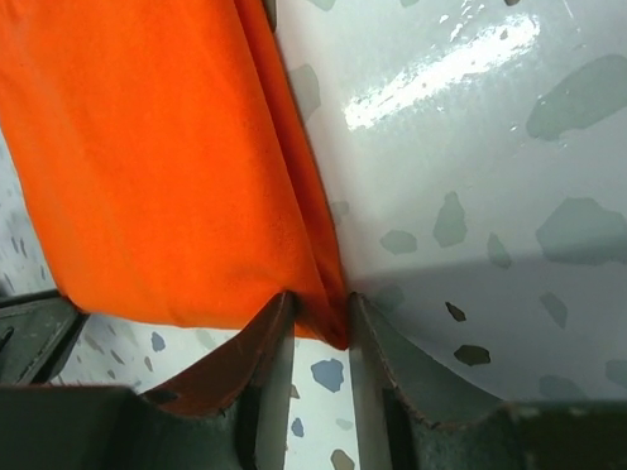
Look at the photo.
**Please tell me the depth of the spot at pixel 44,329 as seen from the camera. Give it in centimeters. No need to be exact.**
29 cm

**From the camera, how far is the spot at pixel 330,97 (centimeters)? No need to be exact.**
13 cm

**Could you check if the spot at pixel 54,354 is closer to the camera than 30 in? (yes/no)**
yes

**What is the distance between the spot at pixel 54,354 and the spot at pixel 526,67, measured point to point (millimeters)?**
306 mm

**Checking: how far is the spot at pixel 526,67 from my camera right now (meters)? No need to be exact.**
0.10 m

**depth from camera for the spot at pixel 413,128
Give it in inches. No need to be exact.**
5 in

